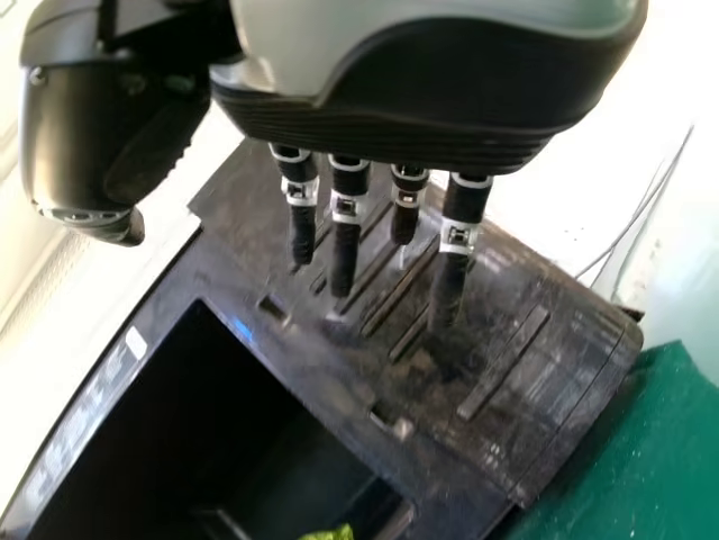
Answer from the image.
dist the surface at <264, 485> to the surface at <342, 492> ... 10 cm.
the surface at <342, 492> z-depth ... 44 cm.
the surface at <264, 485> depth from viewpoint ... 46 cm.
